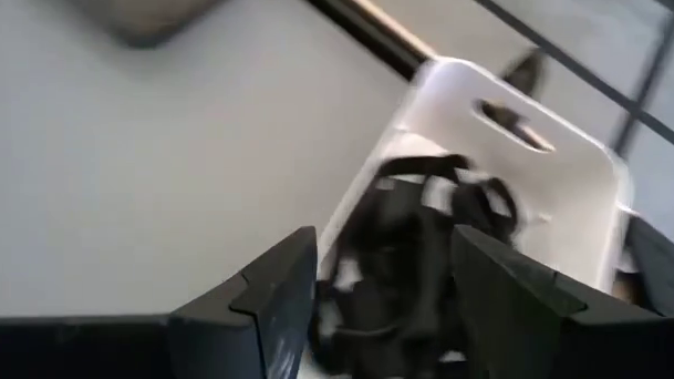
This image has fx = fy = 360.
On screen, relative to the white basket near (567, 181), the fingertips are lower.
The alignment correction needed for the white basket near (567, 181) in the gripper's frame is 13.1cm to the right and 2.9cm down.
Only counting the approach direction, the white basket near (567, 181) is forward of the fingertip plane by 13.0cm.
